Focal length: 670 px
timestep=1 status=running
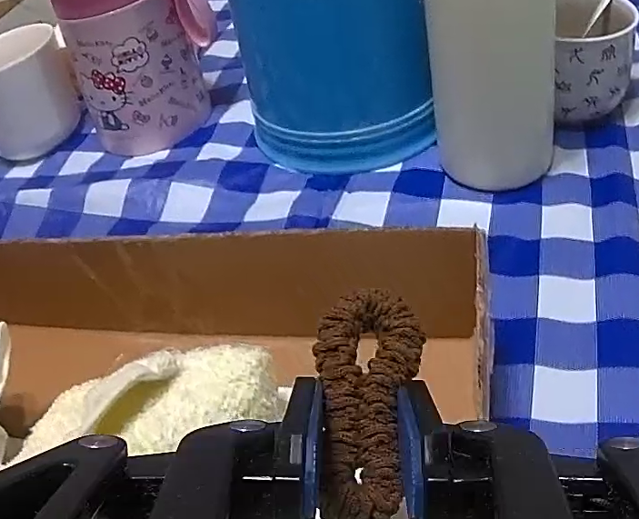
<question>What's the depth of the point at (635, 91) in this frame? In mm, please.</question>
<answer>414 millimeters.</answer>
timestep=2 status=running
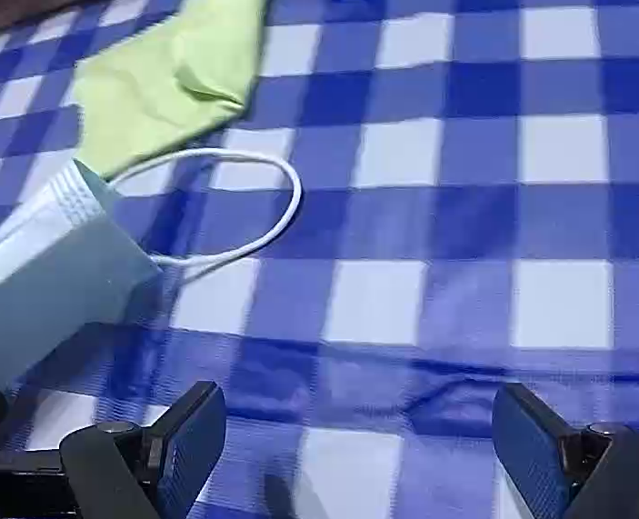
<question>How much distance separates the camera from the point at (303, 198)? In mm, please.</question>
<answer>233 millimeters.</answer>
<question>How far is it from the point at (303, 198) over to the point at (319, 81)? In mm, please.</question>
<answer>55 millimeters.</answer>
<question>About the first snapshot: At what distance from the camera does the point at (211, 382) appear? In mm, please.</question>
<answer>213 millimeters.</answer>
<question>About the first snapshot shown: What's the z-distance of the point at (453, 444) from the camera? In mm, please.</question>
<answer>98 millimeters.</answer>
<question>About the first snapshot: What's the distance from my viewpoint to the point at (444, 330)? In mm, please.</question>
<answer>289 millimeters.</answer>
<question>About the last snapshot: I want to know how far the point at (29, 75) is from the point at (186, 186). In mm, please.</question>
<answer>156 millimeters.</answer>
